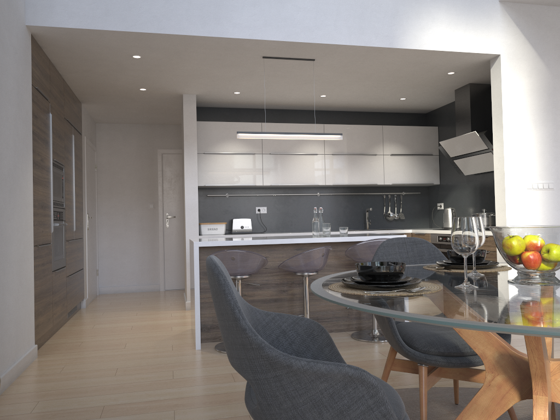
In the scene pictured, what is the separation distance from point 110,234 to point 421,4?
5165 millimetres

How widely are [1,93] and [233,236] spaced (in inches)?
122

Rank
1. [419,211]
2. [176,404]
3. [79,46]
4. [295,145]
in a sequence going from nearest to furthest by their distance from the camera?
[176,404] < [79,46] < [295,145] < [419,211]

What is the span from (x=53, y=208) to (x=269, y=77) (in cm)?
247

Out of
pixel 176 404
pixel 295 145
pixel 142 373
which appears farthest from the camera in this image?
pixel 295 145

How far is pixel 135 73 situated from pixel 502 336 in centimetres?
406

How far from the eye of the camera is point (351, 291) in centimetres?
148

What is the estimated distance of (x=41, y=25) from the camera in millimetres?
3630

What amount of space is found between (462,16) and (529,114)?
111cm

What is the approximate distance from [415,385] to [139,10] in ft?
11.0

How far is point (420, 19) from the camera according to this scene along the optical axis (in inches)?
171

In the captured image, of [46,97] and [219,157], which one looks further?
[219,157]

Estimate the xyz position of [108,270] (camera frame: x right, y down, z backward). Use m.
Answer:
(-2.52, 0.89, -7.09)

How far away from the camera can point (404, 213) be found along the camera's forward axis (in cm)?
687

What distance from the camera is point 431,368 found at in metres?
2.28

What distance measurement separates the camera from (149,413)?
8.39 ft

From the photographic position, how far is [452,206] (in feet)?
20.9

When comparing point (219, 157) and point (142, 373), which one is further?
point (219, 157)

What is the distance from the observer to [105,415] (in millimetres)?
2543

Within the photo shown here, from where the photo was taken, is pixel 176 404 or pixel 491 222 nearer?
pixel 176 404

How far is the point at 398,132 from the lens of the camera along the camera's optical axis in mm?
6533

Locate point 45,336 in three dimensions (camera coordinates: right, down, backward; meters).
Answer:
(-2.02, 1.09, -4.18)

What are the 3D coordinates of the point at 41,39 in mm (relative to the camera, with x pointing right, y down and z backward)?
(-1912, -1367, -3893)
